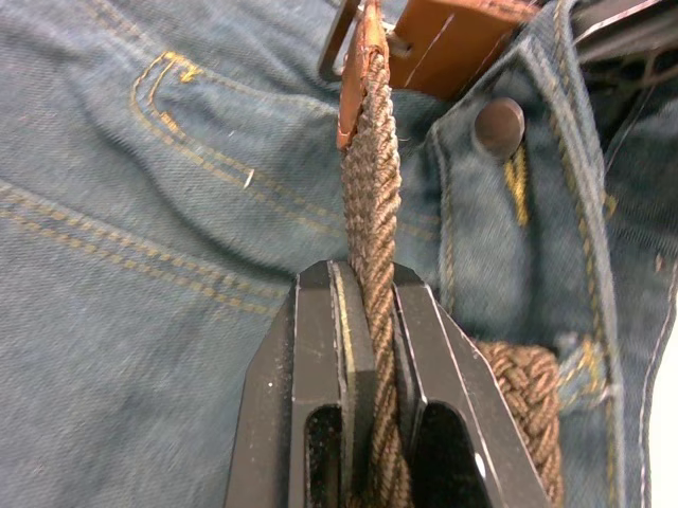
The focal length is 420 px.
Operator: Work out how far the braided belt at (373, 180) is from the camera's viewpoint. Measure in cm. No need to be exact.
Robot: 7 centimeters
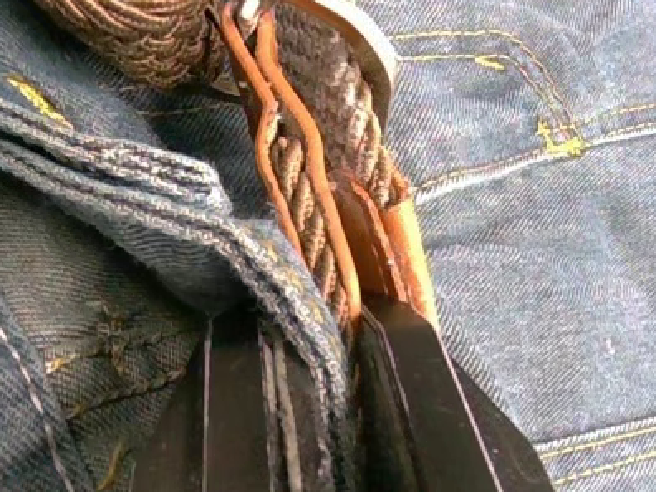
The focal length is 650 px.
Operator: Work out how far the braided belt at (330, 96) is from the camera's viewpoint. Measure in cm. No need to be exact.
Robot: 10 centimeters
